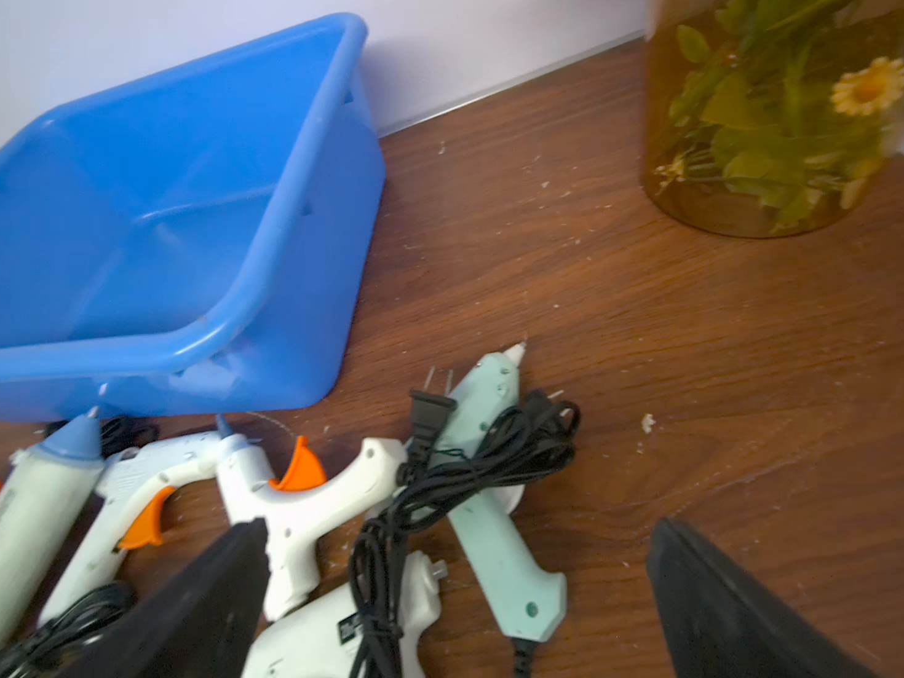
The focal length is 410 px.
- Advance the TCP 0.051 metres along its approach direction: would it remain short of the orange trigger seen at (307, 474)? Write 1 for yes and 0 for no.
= 1
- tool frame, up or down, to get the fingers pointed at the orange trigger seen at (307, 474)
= down
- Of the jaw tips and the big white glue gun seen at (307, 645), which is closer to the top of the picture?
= the jaw tips
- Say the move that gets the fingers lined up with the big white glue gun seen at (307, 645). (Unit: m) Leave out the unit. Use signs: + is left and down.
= 0.071, 0.136
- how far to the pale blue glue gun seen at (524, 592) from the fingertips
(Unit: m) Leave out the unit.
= 0.115
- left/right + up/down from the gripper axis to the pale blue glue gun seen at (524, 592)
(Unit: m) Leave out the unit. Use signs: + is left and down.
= -0.031, 0.098
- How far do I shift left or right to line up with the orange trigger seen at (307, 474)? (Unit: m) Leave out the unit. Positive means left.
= 0.085
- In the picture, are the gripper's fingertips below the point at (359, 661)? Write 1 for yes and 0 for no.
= 0
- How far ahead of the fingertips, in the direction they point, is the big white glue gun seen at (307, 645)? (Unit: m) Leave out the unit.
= 0.049
